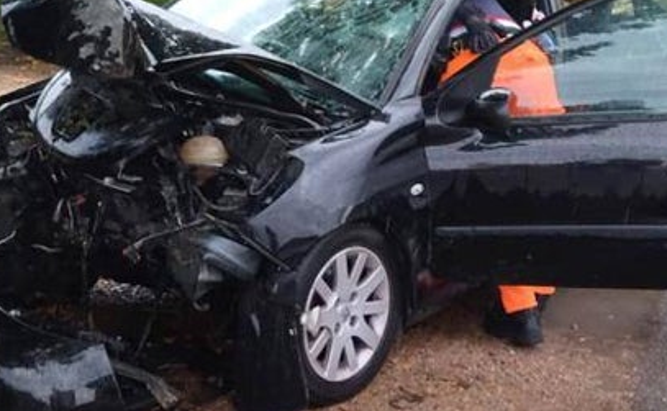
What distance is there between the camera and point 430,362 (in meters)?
4.60

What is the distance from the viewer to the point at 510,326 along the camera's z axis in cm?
480

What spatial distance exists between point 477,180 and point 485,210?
0.12 meters

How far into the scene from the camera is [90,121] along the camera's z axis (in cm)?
405

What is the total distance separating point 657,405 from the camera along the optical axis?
429 centimetres

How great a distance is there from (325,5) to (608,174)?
4.47ft

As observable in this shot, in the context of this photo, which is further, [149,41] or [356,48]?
[356,48]

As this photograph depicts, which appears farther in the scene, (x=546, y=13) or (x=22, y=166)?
(x=546, y=13)

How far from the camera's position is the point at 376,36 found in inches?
181

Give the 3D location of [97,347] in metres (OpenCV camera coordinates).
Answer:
(-0.69, 0.42, 3.36)

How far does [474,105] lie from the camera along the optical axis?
4269mm

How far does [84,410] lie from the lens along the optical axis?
325 cm

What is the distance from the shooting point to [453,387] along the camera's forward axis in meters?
4.39

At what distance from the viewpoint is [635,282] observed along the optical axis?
4.38 m

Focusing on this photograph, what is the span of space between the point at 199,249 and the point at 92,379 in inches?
24.2

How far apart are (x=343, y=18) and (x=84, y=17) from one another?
50.0 inches

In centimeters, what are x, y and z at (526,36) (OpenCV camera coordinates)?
(74, -65, 442)

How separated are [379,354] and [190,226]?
925mm

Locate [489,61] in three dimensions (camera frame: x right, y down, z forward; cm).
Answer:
(59, -55, 438)

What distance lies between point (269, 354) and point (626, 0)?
200 centimetres

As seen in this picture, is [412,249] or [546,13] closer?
[412,249]
